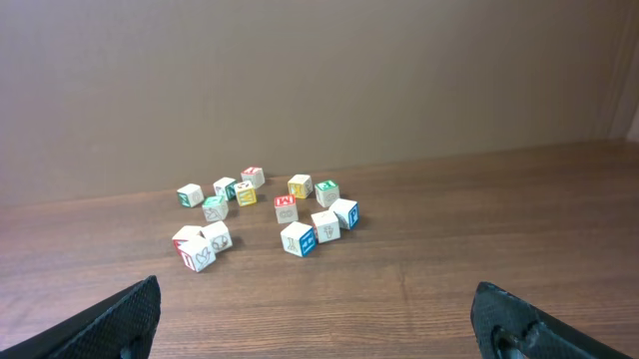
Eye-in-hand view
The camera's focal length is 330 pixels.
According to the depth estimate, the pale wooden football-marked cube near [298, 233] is 40.4 cm from the camera.
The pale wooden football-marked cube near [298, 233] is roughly 4.7 cm across.
